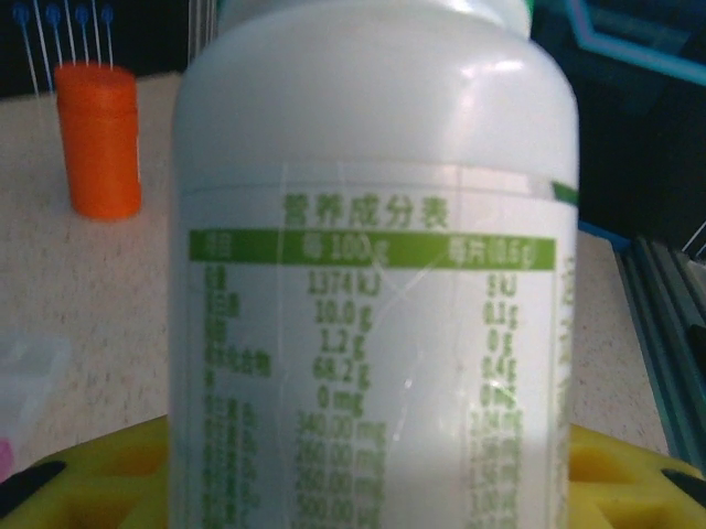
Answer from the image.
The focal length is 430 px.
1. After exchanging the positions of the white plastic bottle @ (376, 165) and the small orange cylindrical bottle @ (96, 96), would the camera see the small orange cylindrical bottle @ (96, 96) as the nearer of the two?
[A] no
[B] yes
[B]
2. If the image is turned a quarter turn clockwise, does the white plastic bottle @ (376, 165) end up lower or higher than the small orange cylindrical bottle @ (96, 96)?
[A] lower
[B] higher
[A]
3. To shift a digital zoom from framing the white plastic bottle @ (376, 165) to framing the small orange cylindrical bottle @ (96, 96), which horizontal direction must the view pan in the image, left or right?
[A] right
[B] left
[B]
